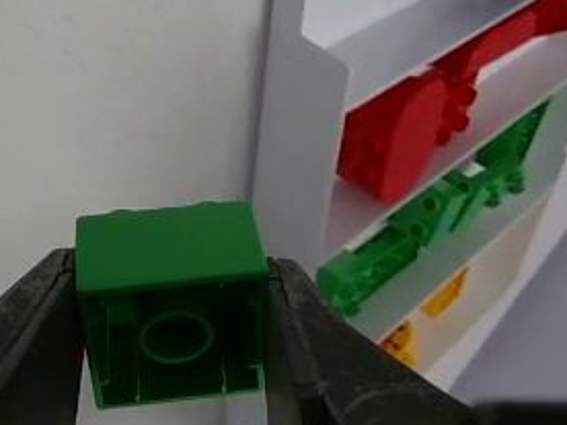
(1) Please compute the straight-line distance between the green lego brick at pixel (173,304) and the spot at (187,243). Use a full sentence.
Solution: The direct distance between the green lego brick at pixel (173,304) and the spot at (187,243) works out to 1.1 centimetres.
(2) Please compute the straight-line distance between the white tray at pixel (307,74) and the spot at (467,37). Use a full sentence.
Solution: The direct distance between the white tray at pixel (307,74) and the spot at (467,37) works out to 9.0 centimetres.
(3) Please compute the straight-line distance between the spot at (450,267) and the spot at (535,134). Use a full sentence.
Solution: The direct distance between the spot at (450,267) and the spot at (535,134) works out to 9.8 centimetres.
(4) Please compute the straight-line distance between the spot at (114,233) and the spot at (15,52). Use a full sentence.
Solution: The direct distance between the spot at (114,233) and the spot at (15,52) works out to 9.1 centimetres.
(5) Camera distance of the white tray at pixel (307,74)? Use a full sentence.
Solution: Measured from the camera, the white tray at pixel (307,74) is 28.1 centimetres away.
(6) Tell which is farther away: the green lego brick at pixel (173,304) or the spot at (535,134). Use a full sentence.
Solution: For the green lego brick at pixel (173,304) versus the spot at (535,134), the deeper object is the spot at (535,134).
